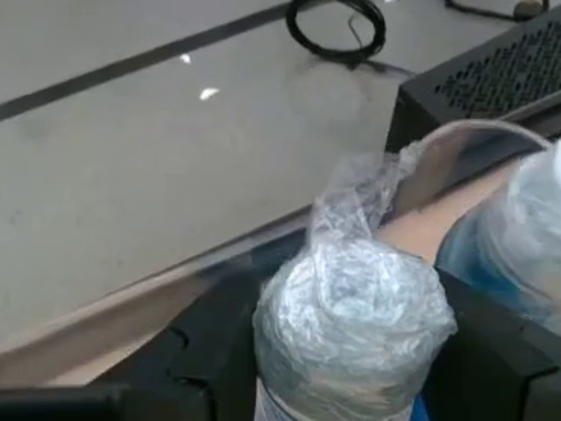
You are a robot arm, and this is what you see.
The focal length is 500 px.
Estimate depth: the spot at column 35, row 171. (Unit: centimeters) Looks like 132.6 centimeters.
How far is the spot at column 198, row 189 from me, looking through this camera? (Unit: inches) Estimated at 50.1 inches.
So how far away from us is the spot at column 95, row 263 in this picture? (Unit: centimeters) Its depth is about 118.5 centimeters.
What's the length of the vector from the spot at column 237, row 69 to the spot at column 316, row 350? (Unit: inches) approx 58.6 inches
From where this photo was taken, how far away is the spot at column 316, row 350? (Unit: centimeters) Around 7.2 centimeters.
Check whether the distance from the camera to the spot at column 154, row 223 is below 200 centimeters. yes
